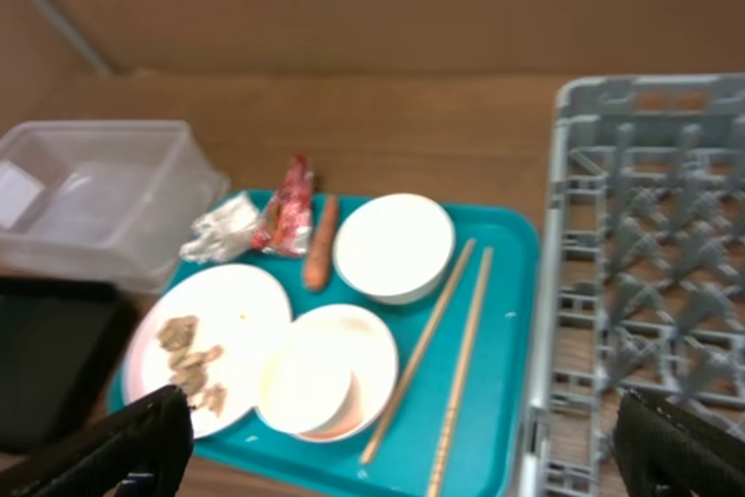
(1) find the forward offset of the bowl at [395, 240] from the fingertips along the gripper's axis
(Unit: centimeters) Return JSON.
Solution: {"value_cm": 35.1}
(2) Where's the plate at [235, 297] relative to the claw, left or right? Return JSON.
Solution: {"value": "left"}
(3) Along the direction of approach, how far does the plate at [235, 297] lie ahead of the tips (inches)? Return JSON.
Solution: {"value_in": 14.1}
